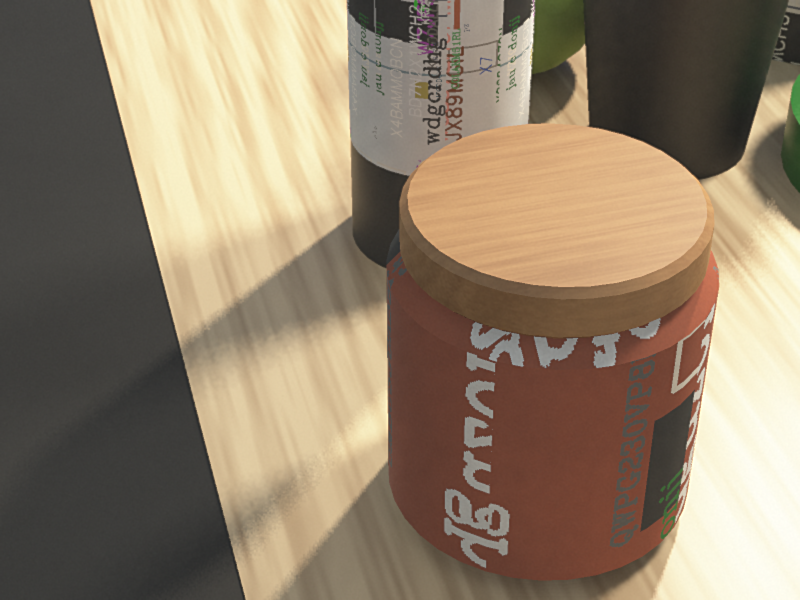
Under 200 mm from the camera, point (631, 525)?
Nope.

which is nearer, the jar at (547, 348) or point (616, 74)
jar at (547, 348)

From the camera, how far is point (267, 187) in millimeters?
561

